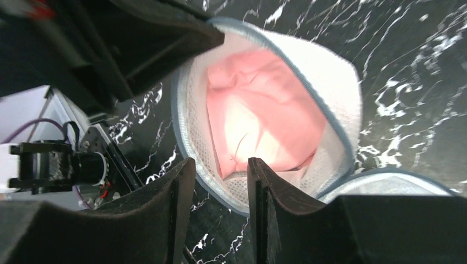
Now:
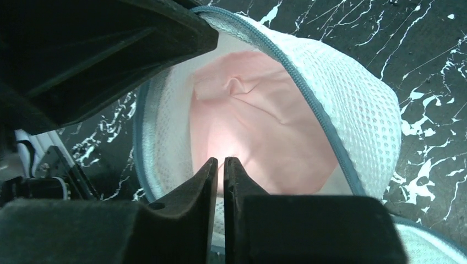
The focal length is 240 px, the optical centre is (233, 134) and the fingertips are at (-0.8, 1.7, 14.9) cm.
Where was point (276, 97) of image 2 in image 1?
[273, 83]
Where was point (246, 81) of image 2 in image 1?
[248, 73]
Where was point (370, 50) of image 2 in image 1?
[357, 45]
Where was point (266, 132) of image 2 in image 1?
[269, 112]
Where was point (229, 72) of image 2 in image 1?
[233, 68]
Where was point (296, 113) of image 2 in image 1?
[290, 94]
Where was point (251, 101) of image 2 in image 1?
[252, 89]
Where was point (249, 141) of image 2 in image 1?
[255, 119]
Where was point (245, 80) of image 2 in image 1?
[247, 72]
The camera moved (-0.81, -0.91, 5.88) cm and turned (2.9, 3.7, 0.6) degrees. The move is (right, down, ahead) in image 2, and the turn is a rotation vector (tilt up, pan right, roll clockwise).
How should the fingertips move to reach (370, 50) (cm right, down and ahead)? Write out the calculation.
Match in image 1: (357, 45)
Lens distortion: small
Without the rotation = (357, 45) rotated by (-2.9, -3.7, -0.6) degrees = (335, 60)
Shift in x = 335 − 370 = -35 px
Pixels from centre = 335 − 233 = 102 px
Depth = (focal length × move right − pixels from centre × move ahead) / shift = (240 × (-0.81) − 102 × 5.88) / (-35) = (-194.4 − 599.76) / (-35) = -794.16 / (-35) = 22.7 cm
Right of the camera ≈ 13.1 cm
Down from the camera ≈ -8.0 cm
From the fingertips = (right, down, depth) − fingertips = (13.1, -8.0, 22.7) − (-0.8, 1.7, 14.9) = (13.9, -9.7, 7.8) cm
Between the fingers? no
